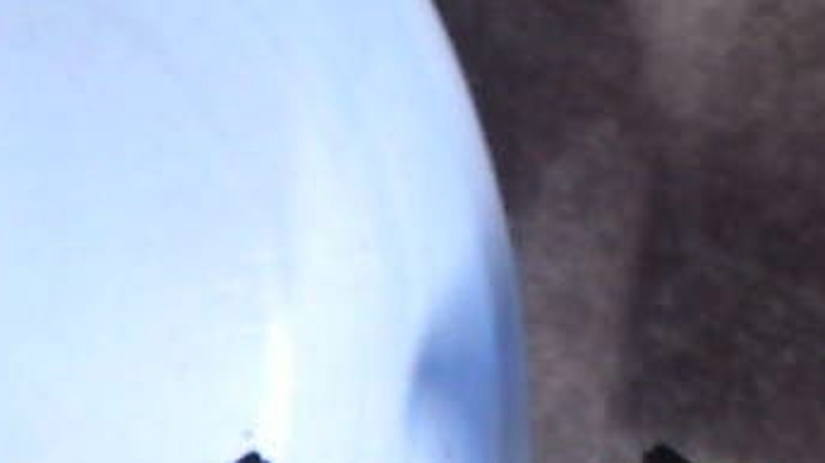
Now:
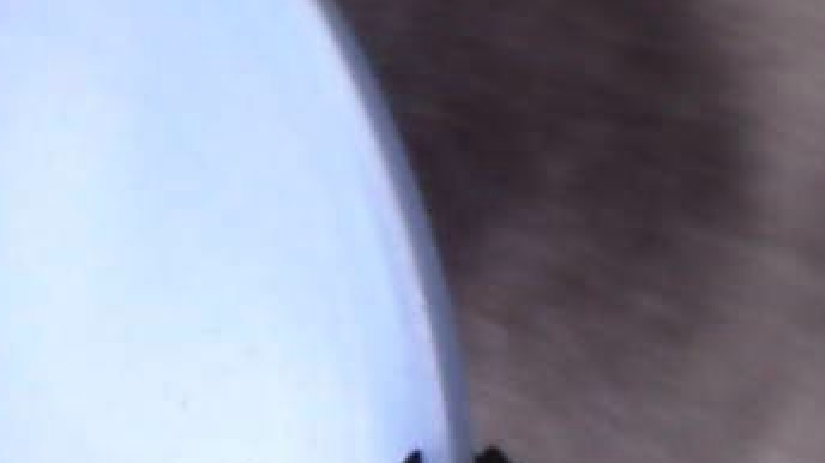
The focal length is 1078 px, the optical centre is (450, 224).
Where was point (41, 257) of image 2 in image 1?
[19, 259]
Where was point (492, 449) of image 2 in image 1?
on the gripper
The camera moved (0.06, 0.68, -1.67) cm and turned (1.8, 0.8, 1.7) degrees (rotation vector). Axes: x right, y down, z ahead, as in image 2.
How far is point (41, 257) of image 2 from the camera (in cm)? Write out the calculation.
Same point in image 1: (19, 259)
Lens distortion: small
With the camera's turn undone = (19, 259) rotated by (-1.8, -0.8, -1.7) degrees = (2, 306)
Shift in y = 306 - 257 = 49 px
Pixels from centre = 306 - 224 = 82 px
Depth = (focal length * move down - pixels from centre * move ahead) / shift = (1078 * 0.68 - 82 * (-1.67)) / 49 = (733.04 - (-136.94)) / 49 = 869.98 / 49 = 17.8 cm
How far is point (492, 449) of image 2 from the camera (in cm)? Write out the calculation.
Same point in image 1: it moves with the camera, so can't triangulate
Depth ≈ 12.0 cm
